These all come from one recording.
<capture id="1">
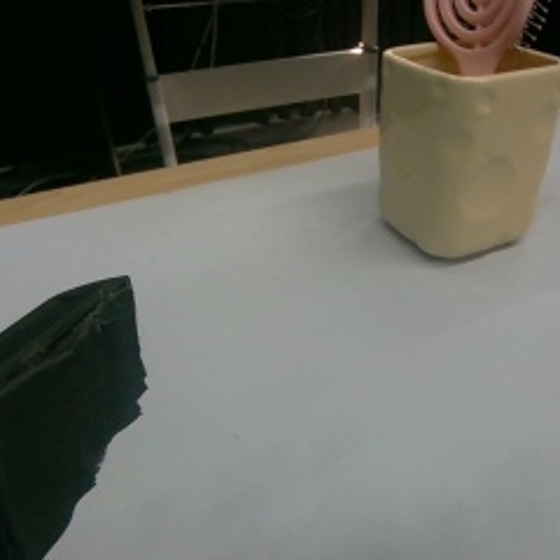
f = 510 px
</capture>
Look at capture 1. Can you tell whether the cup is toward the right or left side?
right
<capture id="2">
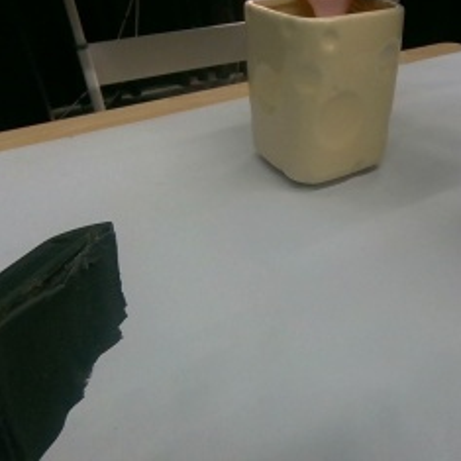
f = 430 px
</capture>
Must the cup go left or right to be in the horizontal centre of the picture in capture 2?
left
